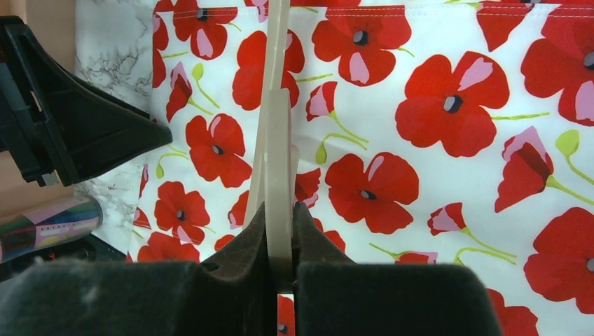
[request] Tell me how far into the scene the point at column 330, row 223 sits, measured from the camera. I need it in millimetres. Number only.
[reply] 221
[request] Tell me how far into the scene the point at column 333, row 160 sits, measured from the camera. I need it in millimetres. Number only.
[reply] 212
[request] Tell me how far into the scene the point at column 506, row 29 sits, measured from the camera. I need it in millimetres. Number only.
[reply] 163
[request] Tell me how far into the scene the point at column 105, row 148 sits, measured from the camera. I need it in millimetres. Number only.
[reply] 226
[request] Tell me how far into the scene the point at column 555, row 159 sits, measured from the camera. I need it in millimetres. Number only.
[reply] 165
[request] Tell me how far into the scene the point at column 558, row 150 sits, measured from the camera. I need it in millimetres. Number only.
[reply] 164
